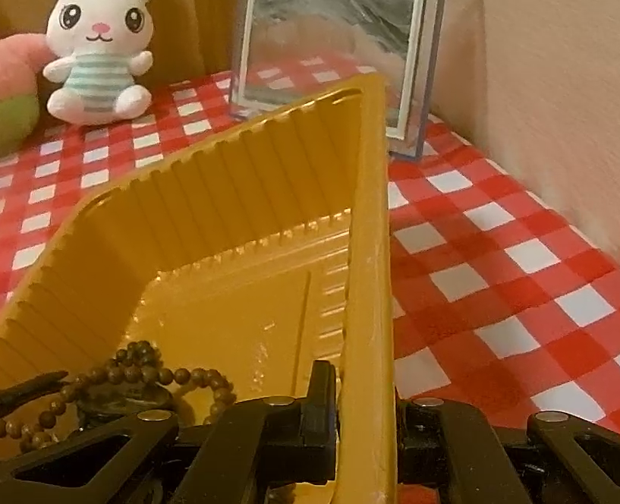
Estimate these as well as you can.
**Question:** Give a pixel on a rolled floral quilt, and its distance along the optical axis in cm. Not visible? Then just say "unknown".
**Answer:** unknown

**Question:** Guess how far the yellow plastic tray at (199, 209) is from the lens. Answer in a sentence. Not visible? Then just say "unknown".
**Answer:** The distance from the camera to the yellow plastic tray at (199, 209) comes out to 30.1 centimeters.

